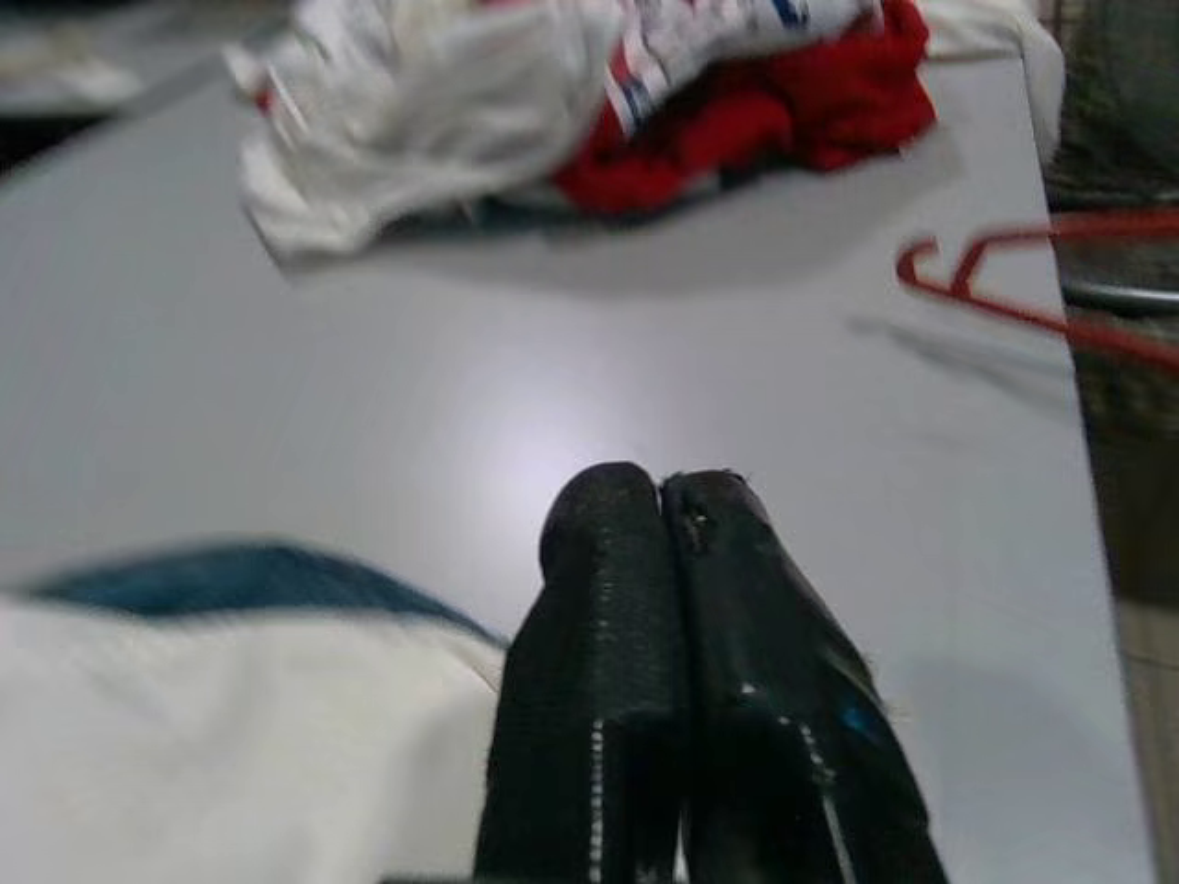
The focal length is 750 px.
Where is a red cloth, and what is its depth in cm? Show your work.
Location: (824, 105)
Edge pixels: (570, 196), (918, 64)
Size in pixels = √((918 − 570)² + (196 − 64)²) = 372 px
Real size ≈ 19.9 cm
Distance = focal length × real size ÷ size in pixels = 750 × 19.9 ÷ 372 = 40.1 cm
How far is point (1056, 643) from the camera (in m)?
0.208
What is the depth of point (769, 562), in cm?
7.1
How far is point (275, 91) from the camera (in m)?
0.492
